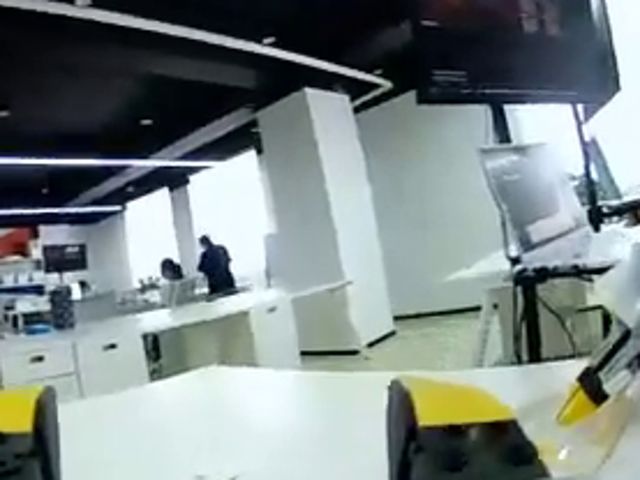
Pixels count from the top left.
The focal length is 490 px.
Operator: how far apart the hanging screen near (507, 15) and the surface at (375, 17)
Robot: 3.45 m
Operator: Which sits closer to the camera, the surface at (86, 213) or the surface at (86, 100), in this frame?
Robot: the surface at (86, 100)
Operator: quick check: the hanging screen near (507, 15) or the surface at (546, 315) closer to cam?
Robot: the hanging screen near (507, 15)
Operator: Report the depth value at the surface at (375, 17).
Robot: 3.97 m
